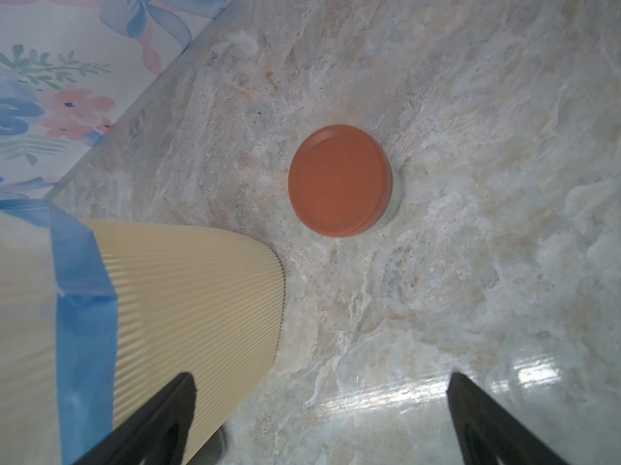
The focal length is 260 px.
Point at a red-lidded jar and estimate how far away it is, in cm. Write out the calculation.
Position in the image: (339, 180)
Endpoints: (316, 131), (363, 232)
Size in the image = sqrt((363 - 316)^2 + (232 - 131)^2) = 111 px
Physical size ≈ 8.5 cm
Distance = focal length * physical size / size in the image = 260 * 8.5 / 111 = 19.9 cm
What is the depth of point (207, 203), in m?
0.414
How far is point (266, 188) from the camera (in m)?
0.367
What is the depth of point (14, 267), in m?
0.137
